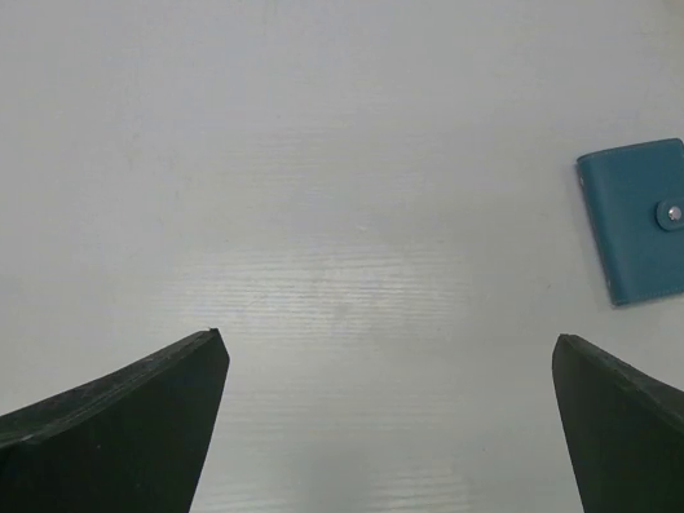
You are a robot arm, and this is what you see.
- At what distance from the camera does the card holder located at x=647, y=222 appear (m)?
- Around 0.349 m.
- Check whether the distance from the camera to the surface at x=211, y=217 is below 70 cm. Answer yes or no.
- Yes.
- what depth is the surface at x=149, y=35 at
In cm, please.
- Around 41.1 cm.
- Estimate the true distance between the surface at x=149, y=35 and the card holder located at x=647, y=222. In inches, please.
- Around 14.3 in.
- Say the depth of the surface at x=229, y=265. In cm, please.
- Around 37.6 cm.
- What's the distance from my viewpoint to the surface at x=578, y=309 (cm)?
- Around 36.0 cm.
